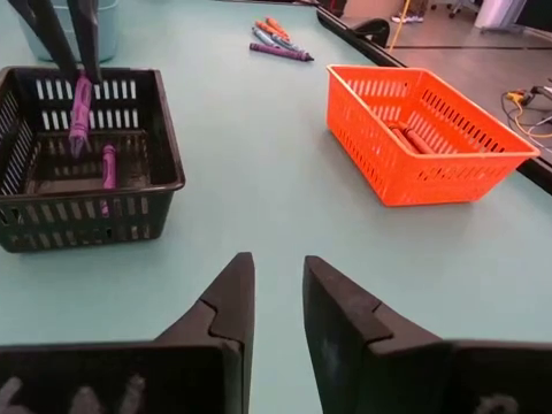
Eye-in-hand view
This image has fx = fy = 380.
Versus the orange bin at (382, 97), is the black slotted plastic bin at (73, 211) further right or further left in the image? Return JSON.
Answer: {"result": "left"}
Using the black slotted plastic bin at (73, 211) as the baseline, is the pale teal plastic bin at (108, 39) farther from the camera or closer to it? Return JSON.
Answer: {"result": "farther"}
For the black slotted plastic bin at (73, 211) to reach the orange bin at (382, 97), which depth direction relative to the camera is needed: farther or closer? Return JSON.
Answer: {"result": "farther"}
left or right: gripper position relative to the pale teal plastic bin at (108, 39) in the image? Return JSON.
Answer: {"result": "right"}
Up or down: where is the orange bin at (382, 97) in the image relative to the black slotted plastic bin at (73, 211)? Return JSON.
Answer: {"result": "up"}
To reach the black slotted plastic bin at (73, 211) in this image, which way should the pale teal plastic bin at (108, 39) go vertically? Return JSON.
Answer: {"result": "down"}
